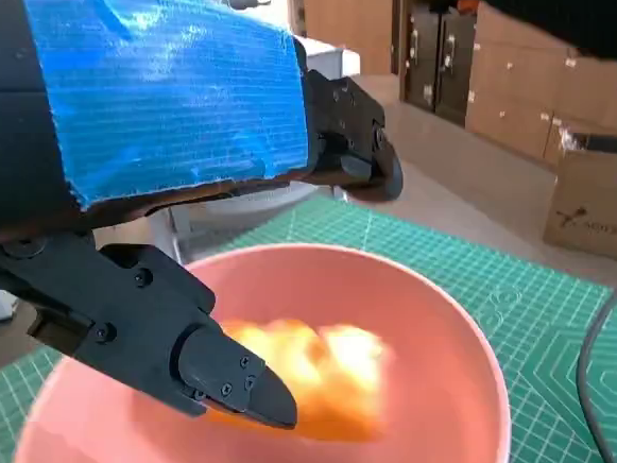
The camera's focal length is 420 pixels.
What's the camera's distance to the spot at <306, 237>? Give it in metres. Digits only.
0.44
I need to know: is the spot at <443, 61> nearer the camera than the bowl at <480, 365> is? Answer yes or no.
No
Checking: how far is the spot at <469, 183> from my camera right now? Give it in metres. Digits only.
2.02
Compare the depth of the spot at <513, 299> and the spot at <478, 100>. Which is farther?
spot at <478, 100>
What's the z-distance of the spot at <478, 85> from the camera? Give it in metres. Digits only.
2.36
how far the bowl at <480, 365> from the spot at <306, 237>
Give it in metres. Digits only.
0.29
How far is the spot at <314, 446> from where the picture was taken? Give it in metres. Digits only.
0.22
